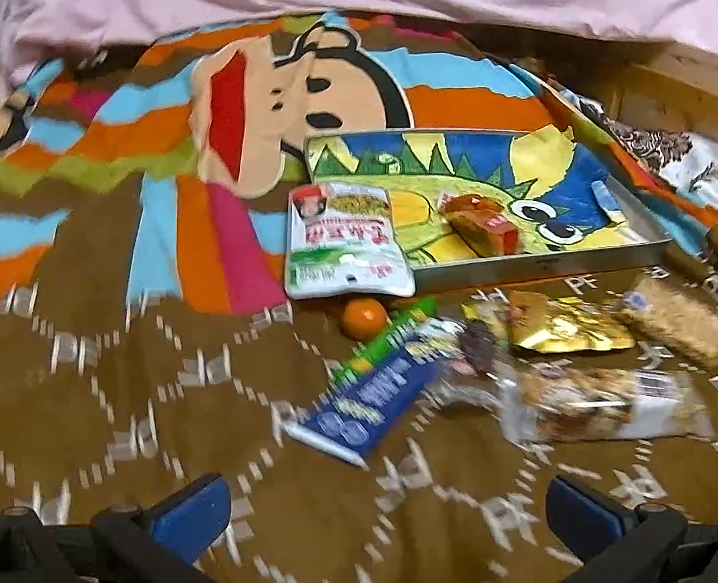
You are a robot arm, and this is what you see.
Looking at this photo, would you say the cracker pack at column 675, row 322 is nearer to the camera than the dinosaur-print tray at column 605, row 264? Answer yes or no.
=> yes
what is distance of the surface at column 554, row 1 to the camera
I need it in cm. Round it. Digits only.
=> 69
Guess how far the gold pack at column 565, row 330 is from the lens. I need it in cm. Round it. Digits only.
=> 34
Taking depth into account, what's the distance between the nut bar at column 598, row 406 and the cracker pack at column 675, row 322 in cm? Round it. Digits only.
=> 15
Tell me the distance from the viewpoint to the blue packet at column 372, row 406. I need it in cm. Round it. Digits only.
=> 27
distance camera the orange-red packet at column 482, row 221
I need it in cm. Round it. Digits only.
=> 43
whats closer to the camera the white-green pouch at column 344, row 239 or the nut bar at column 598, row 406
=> nut bar
